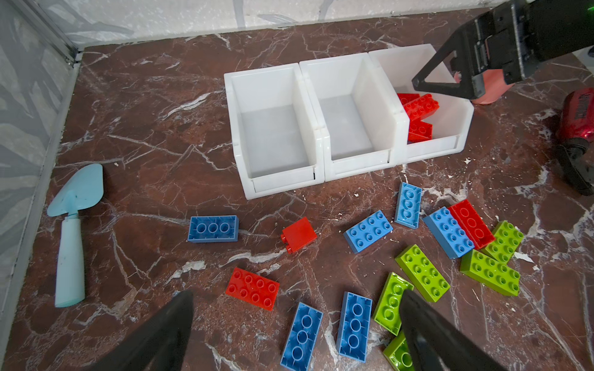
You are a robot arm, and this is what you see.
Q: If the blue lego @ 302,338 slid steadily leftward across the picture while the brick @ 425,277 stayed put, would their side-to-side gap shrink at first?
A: no
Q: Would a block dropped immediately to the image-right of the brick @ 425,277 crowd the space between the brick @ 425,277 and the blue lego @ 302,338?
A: no
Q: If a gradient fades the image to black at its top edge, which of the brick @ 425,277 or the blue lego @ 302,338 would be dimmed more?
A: the brick
